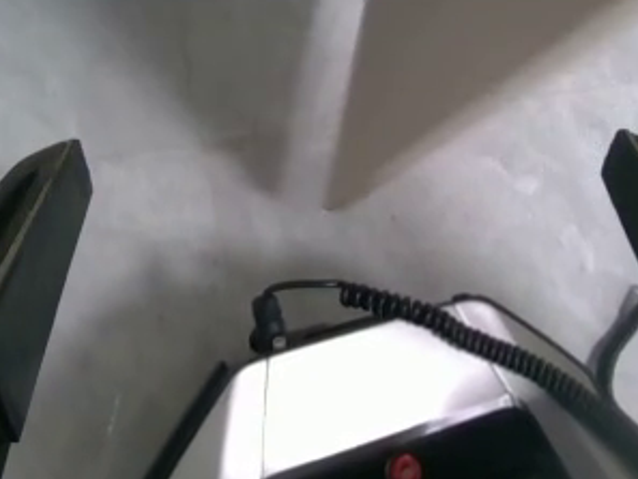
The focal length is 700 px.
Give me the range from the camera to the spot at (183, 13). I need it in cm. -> 81.8 centimetres
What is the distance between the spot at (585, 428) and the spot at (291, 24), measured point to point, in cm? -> 55.9 centimetres
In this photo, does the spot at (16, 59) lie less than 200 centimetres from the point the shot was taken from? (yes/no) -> yes
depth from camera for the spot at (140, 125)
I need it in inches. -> 30.6 inches
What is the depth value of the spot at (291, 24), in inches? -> 34.0 inches
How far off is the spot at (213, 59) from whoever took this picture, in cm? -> 82.4 centimetres
